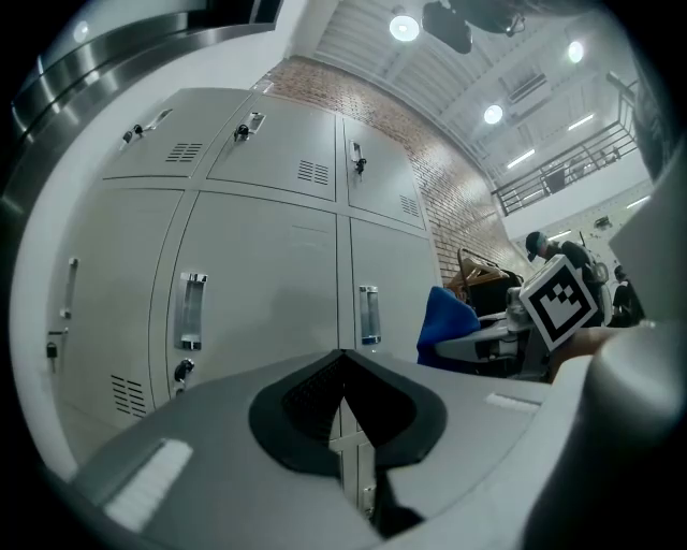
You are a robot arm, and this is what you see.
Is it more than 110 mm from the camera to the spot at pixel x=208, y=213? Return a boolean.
True
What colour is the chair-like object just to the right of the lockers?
It is blue.
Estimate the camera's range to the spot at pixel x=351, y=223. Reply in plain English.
Roughly 331 mm.
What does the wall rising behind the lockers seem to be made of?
It seems to be made of bricks.
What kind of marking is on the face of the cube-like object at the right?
A black-and-white square marker pattern
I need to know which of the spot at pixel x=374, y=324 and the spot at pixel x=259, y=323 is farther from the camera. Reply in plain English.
That's the spot at pixel x=374, y=324.
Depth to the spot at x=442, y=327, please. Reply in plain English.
Somewhere near 175 mm.
